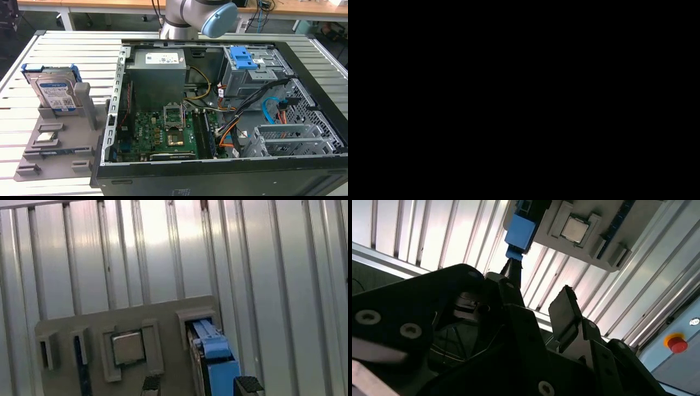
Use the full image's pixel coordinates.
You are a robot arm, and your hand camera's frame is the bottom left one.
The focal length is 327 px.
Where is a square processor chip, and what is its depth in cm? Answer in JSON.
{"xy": [128, 348], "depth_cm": 35.6}
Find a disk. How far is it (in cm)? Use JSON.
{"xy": [214, 367], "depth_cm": 21.7}
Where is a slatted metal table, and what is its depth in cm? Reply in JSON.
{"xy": [311, 270], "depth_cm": 38.7}
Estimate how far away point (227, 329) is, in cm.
37.9
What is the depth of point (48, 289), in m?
0.373
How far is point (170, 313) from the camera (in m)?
0.367
